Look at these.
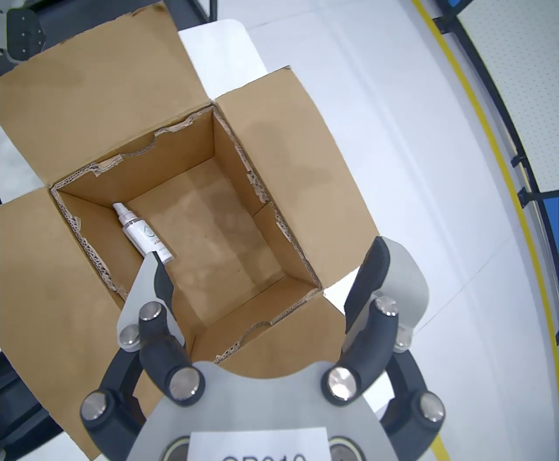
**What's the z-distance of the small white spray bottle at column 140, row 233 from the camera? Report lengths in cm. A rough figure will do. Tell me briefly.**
Roughly 35 cm from the viewpoint.

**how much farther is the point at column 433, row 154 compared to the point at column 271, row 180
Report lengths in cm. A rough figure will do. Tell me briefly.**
By about 109 cm.

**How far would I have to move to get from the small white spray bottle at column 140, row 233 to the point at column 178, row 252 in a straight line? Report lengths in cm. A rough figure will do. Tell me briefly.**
Around 8 cm, point to point.

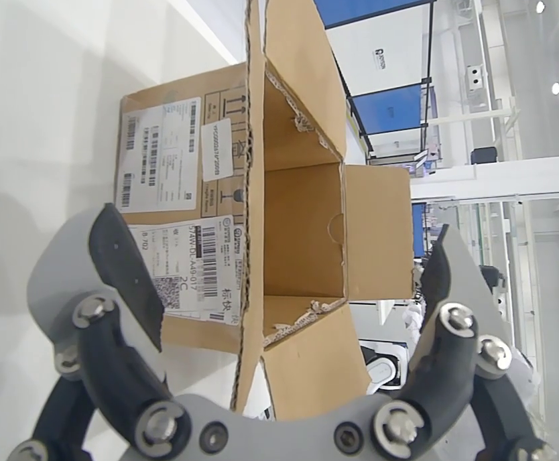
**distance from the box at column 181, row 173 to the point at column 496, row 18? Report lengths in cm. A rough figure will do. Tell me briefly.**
That's roughly 720 cm.

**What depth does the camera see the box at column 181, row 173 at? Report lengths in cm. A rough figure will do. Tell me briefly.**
Close to 27 cm.

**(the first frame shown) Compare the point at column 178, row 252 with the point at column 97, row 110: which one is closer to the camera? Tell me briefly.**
Pretty sure it's the point at column 97, row 110.

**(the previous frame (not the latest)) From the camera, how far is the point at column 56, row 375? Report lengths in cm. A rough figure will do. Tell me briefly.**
I'd say 22 cm.

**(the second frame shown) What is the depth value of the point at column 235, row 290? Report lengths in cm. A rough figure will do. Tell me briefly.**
Estimated at 24 cm.

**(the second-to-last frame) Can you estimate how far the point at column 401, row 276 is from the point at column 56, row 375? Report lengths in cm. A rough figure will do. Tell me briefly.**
Somewhere around 35 cm.

